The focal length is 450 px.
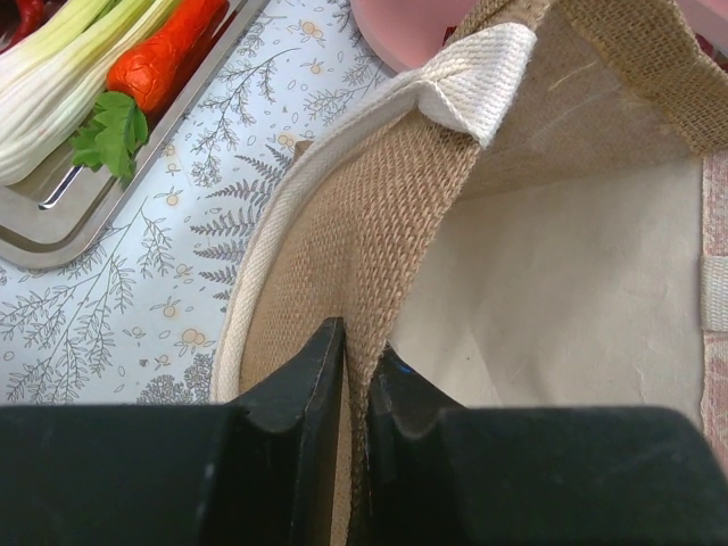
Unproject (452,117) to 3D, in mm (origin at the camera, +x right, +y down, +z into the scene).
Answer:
(24, -40, 112)

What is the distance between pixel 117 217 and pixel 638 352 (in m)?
0.360

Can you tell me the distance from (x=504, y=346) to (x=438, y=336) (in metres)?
0.047

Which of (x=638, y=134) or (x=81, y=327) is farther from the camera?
(x=81, y=327)

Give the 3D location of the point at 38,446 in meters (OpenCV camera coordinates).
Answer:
(-0.023, 0.012, 0.031)

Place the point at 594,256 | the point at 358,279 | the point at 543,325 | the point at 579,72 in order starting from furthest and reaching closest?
the point at 543,325 > the point at 594,256 > the point at 579,72 > the point at 358,279

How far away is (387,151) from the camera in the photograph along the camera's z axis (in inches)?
5.19

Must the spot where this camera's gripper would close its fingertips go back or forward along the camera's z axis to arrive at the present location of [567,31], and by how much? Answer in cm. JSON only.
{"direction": "forward", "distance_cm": 2.1}

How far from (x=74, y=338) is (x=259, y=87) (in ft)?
0.822

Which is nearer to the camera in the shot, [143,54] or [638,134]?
[638,134]

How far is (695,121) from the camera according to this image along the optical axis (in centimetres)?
19.8

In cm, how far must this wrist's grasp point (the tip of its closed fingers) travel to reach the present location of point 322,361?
4.6

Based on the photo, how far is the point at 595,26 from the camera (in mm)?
166

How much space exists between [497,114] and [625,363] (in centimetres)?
19.8

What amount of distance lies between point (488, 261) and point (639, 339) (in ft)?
0.349

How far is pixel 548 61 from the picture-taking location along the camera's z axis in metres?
0.186

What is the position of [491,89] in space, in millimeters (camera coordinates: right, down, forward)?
(34, -47, 110)

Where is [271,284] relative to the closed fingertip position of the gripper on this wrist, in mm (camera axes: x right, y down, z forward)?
(-34, -15, 39)

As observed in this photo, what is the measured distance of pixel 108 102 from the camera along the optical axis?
317mm

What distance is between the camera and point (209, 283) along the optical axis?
1.146 ft

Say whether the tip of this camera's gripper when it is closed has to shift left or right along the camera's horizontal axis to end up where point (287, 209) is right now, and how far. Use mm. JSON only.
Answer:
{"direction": "left", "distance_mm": 25}

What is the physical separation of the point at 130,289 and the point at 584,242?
314 millimetres

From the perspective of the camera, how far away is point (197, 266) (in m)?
0.348

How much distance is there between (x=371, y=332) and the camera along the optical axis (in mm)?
109

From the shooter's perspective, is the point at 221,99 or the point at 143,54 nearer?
the point at 143,54

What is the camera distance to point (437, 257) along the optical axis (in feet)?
1.091

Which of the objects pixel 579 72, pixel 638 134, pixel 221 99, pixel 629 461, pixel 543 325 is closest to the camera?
pixel 629 461
